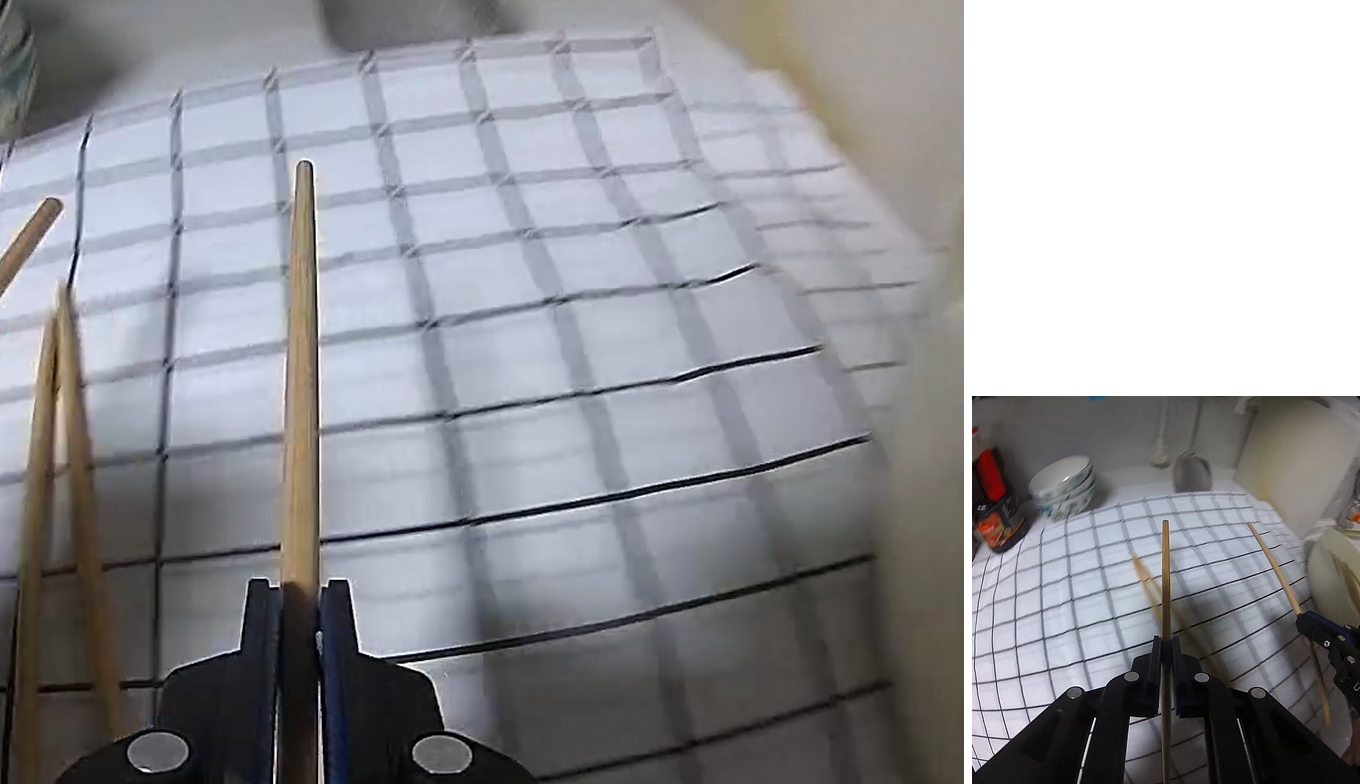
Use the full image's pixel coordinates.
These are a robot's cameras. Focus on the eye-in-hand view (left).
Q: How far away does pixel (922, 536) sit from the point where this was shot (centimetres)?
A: 19.4 centimetres from the camera.
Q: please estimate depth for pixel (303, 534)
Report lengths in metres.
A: The camera is 0.129 metres from pixel (303, 534).
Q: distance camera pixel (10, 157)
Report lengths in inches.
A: Depth: 12.1 inches.
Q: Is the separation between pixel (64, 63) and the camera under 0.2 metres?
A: No.
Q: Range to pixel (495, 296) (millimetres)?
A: I'd say 274 millimetres.
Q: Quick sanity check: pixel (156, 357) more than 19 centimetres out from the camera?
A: Yes.
